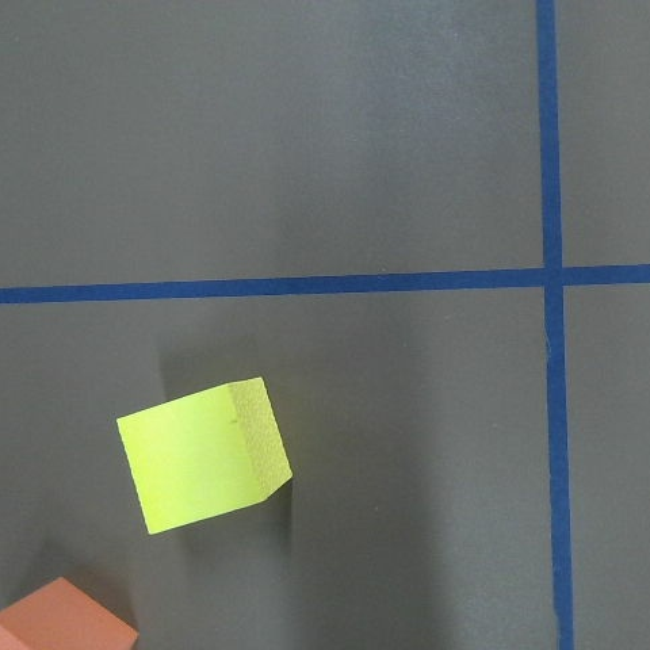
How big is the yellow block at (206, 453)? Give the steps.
Physical span ≈ 8.3 cm
Edges: (132, 476), (280, 432)
Span in pixels = √((280 - 132)² + (476 - 432)²) = 154 px
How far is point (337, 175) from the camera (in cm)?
35.9
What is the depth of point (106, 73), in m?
0.381
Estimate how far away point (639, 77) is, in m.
0.334
